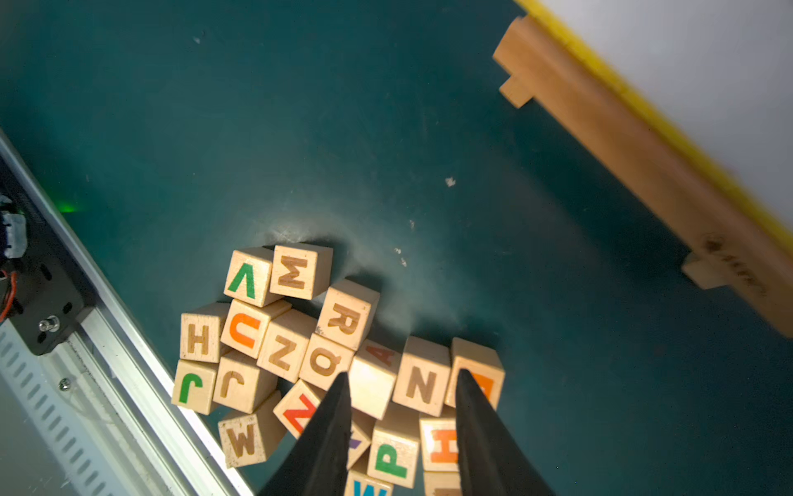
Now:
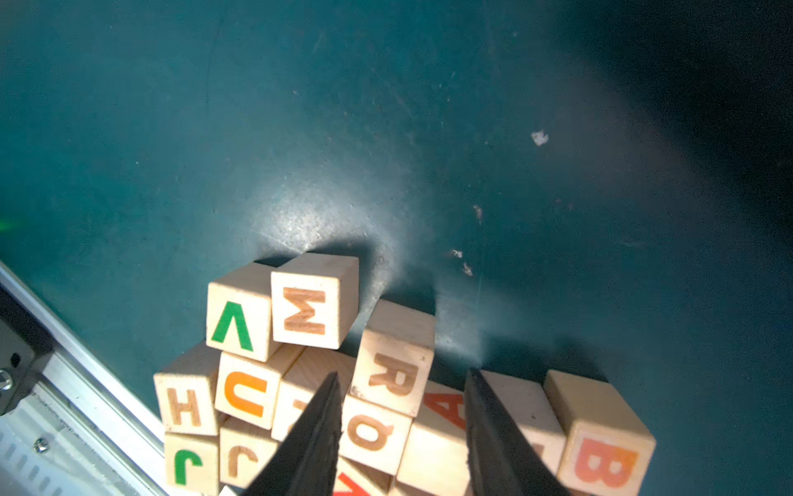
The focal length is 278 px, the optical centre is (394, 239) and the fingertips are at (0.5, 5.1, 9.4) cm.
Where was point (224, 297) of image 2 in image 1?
[242, 260]
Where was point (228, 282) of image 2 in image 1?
[246, 251]
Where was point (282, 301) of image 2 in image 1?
[279, 265]
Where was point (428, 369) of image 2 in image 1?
[366, 316]
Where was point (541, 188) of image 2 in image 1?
[450, 212]
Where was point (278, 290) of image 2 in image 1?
[277, 257]
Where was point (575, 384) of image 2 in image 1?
[466, 344]
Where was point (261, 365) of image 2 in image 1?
[258, 309]
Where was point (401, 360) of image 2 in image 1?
[350, 309]
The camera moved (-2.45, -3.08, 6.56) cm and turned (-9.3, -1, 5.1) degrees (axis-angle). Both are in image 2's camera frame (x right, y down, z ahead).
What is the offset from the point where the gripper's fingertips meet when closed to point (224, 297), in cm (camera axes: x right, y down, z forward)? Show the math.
In image 1: (242, 260)
Lens distortion: small
Corrected for the turn = (242, 260) rotated by (9.3, 1, -5.1) degrees = (249, 228)
Disparity in y = 228 - 297 = -69 px
Pixels from centre = 228 - 239 = -11 px
Depth = (focal length * move down - pixels from centre * move ahead) / disparity = (278 * (-3.08) - (-11) * 6.56) / (-69) = (-856.24 - (-72.16)) / (-69) = -784.08 / (-69) = 11.4 cm
Right of the camera ~ -7.0 cm
Down from the camera ~ 2.2 cm
From the fingertips = (right, down, depth) - fingertips = (-7.0, 2.2, 11.4) - (0.5, 5.1, 9.4) = (-7.5, -2.9, 2.0) cm
Between the fingers? no
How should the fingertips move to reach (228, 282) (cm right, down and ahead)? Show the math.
In image 1: (246, 251)
Lens distortion: small
Corrected for the turn = (246, 251) rotated by (9.3, 1, -5.1) degrees = (251, 219)
Disparity in y = 219 - 282 = -63 px
Pixels from centre = 219 - 239 = -20 px
Depth = (focal length * move down - pixels from centre * move ahead) / disparity = (278 * (-3.08) - (-20) * 6.56) / (-63) = (-856.24 - (-131.2)) / (-63) = -725.04 / (-63) = 11.5 cm
Right of the camera = (x - centre x) * depth / focal length = (228 - 394) * 11.5 / 278 = -6.9 cm
Down from the camera = (y - centre y) * depth / focal length = (282 - 239) * 11.5 / 278 = 1.8 cm
From the fingertips = (right, down, depth) - fingertips = (-6.9, 1.8, 11.5) - (0.5, 5.1, 9.4) = (-7.4, -3.3, 2.1) cm
Between the fingers? no
